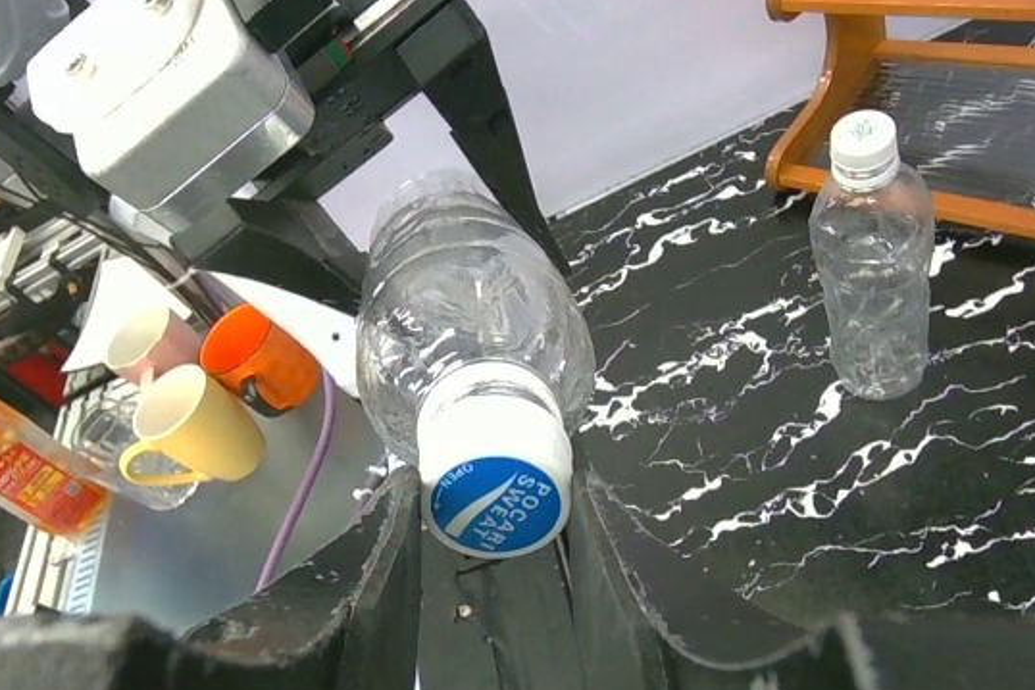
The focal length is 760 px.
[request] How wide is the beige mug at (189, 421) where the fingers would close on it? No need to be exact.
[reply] around 11 cm
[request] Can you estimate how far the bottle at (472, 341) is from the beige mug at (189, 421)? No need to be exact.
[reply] around 56 cm
